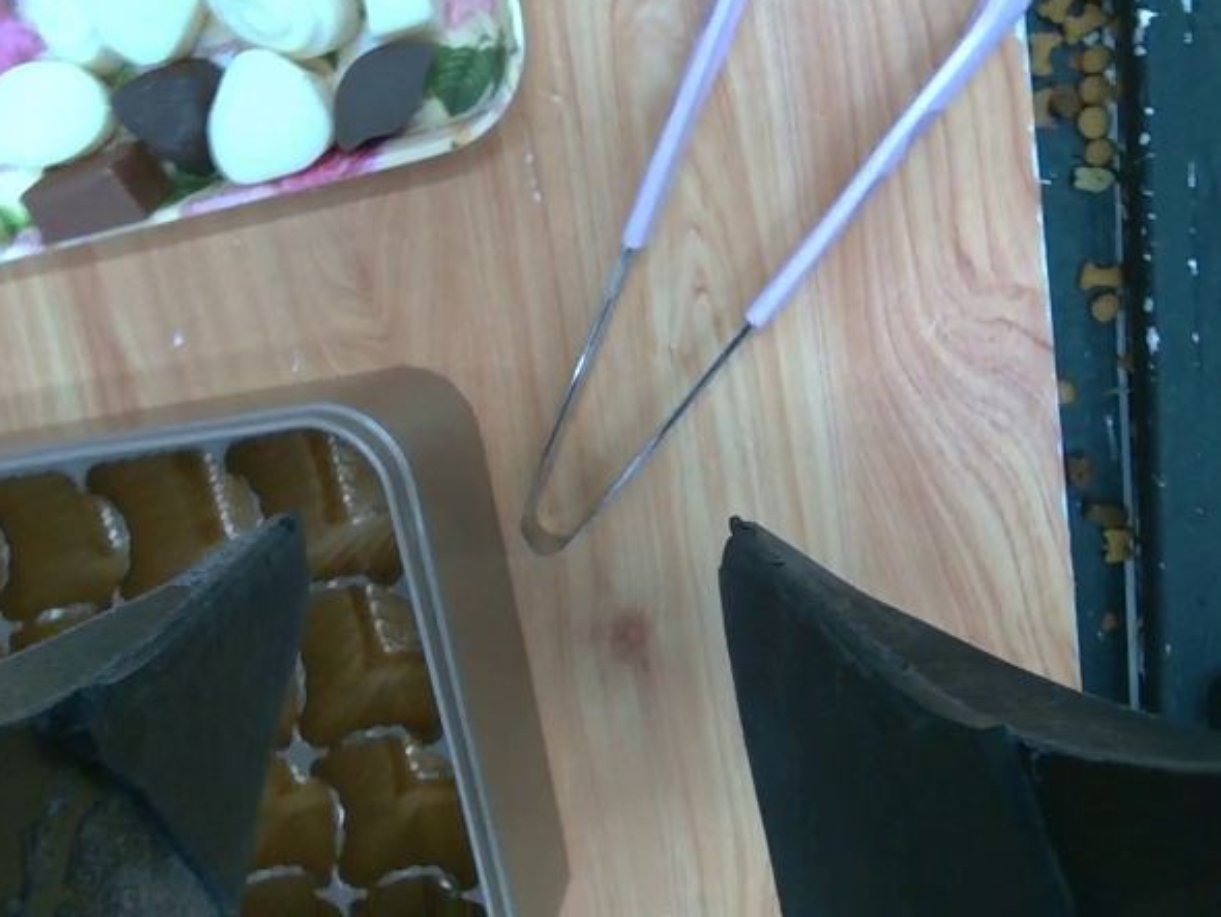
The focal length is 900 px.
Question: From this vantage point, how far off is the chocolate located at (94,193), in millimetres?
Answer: Maybe 240 mm.

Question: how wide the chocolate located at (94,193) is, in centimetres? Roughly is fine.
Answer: Probably around 2 cm.

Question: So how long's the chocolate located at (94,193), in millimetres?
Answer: I'd put the chocolate located at (94,193) at 39 mm.

